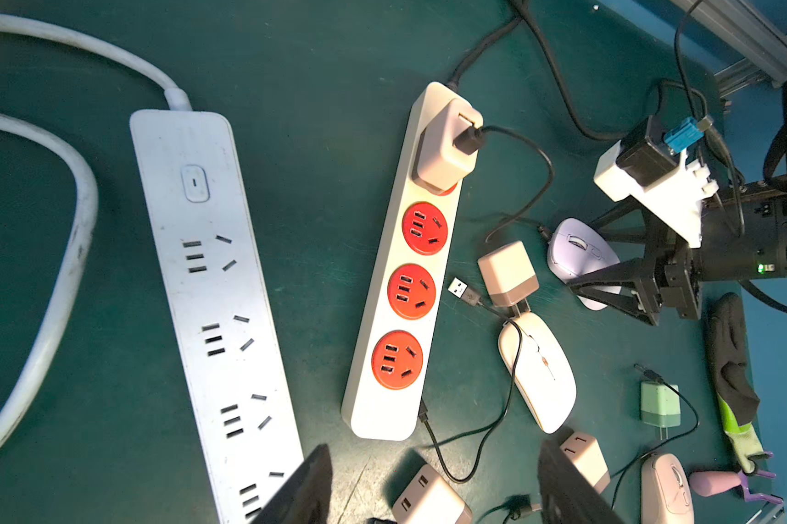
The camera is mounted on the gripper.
**Are the jaws nearer the white power strip near (210, 283) or the beige power strip near (382, 416)?**
It's the beige power strip.

**How much up-down offset separates the pink charger near (446, 151) from the TCP's approach line in the tool frame?**
6.5 cm up.

**What is the lateral distance, with direction, from the gripper tips to the pink charger near (446, 151)?**
0.7 cm right, more or less.

